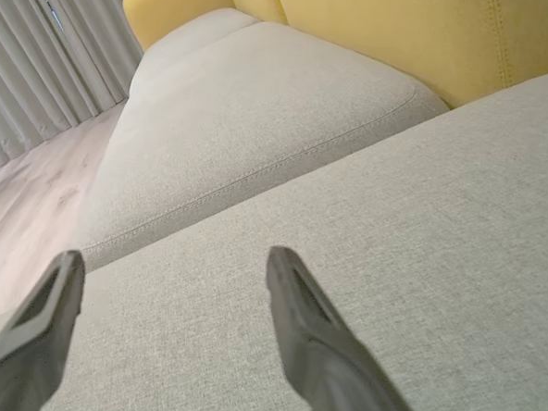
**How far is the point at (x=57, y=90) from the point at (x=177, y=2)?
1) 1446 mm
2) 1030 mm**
1)

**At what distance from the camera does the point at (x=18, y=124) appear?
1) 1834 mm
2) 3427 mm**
2)

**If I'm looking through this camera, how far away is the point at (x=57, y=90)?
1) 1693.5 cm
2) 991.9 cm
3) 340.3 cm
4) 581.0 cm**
3)

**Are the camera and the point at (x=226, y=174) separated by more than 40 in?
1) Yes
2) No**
2)

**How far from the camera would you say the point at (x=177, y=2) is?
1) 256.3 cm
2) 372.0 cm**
1)

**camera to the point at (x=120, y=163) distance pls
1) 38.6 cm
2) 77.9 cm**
2)

